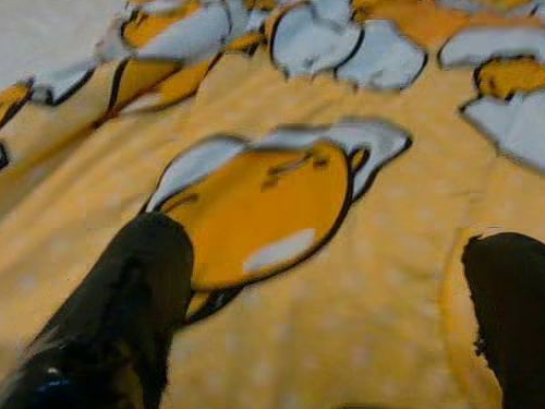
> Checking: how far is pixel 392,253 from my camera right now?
10.8 in.
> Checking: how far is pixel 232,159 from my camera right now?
13.4 in.
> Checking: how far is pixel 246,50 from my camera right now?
18.0 in.
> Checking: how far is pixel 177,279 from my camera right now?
3.6 in.
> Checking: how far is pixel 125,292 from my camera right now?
2.8 in.
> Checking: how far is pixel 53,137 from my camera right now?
13.6 in.
